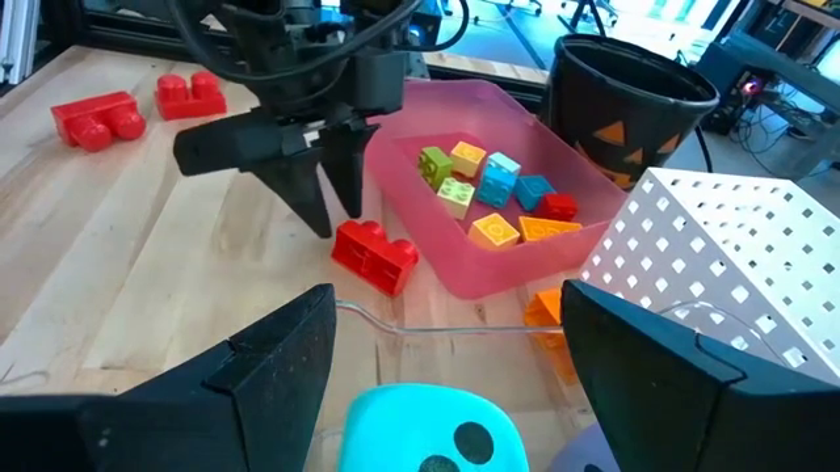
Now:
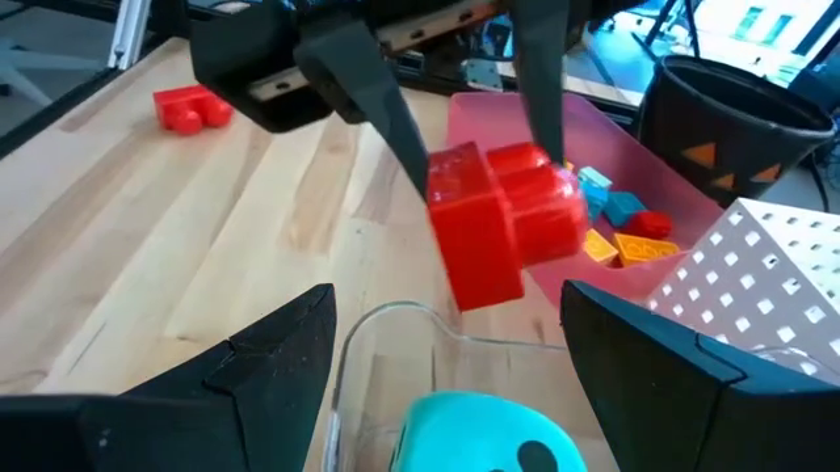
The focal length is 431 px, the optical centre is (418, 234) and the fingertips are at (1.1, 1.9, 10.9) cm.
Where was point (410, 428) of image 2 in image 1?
[352, 426]
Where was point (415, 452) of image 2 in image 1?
[357, 450]
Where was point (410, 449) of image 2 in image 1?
[352, 447]
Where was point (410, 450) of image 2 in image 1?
[352, 448]
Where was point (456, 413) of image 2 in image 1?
[394, 406]
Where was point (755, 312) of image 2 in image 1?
[670, 272]
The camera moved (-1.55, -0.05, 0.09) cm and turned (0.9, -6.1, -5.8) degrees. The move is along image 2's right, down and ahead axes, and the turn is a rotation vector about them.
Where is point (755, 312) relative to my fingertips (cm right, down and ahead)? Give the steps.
Match in image 1: (670, 272)
Lens distortion: small, but the parallax is too slight for a reliable depth
Depth ≈ 27.1 cm
Right of the camera ≈ 21.5 cm
Down from the camera ≈ 5.0 cm
From the fingertips = (right, down, depth) − fingertips = (21.5, 5.0, 27.1) − (1.1, 1.9, 10.9) = (20.4, 3.1, 16.2) cm
Would the fingertips close on that exact spot? no
